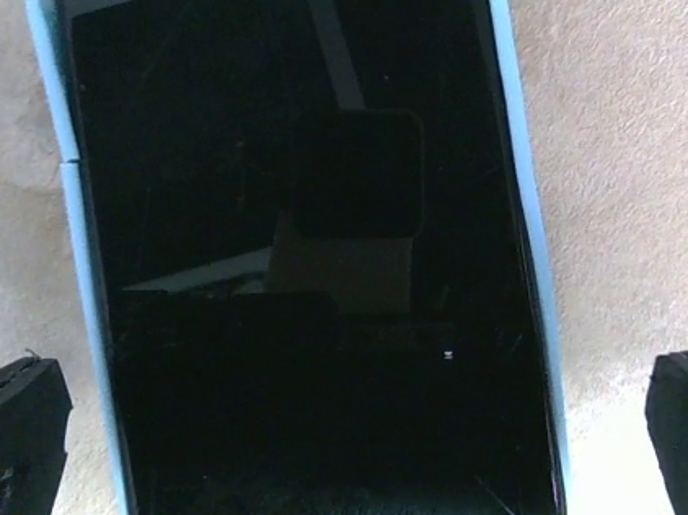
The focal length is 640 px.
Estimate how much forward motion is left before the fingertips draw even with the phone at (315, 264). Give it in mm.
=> 15mm from the fingertips.
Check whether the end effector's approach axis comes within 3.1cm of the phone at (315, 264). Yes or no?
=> Yes
